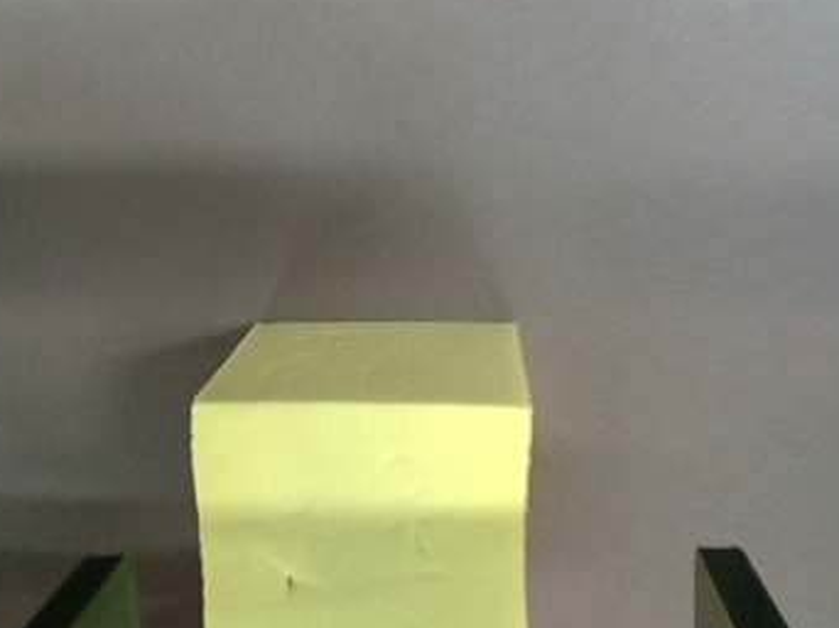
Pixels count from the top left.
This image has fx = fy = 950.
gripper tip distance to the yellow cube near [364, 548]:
1 cm
